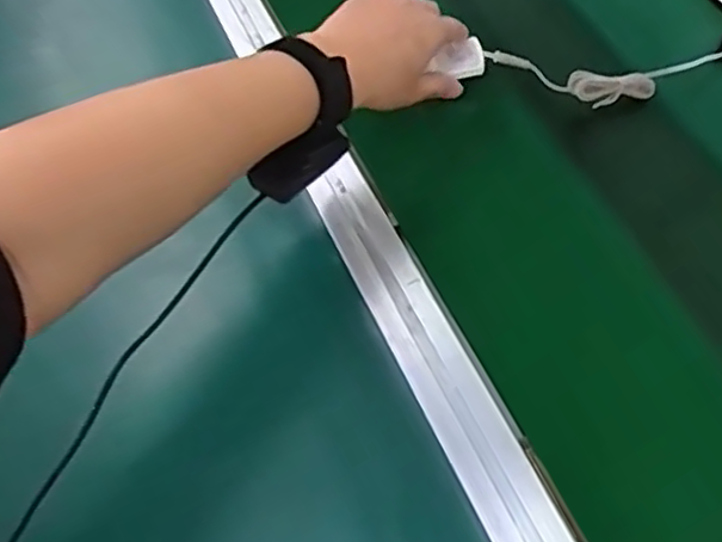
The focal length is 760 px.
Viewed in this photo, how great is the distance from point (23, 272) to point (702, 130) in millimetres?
506

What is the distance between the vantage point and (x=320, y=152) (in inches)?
19.13

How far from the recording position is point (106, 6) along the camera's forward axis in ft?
2.42

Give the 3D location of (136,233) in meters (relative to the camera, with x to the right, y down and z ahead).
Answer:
(-0.105, -0.020, 0.393)

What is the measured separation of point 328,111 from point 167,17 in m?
0.33

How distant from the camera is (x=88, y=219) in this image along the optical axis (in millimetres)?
363

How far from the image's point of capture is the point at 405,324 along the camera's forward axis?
0.51 meters

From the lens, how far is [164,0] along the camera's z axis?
722 millimetres

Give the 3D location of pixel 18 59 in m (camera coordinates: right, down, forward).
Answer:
(-0.305, -0.196, 0.739)

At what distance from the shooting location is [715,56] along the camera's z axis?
596mm

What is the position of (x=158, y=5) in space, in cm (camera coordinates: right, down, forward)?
(-18.4, -24.8, 72.2)

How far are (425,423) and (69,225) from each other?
0.23 metres

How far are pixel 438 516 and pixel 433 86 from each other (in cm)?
30.6

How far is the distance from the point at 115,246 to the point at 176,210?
0.126 ft

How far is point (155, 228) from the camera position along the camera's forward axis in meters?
0.41

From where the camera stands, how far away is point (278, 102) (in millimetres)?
443

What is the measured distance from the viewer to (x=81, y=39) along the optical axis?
74.2 cm
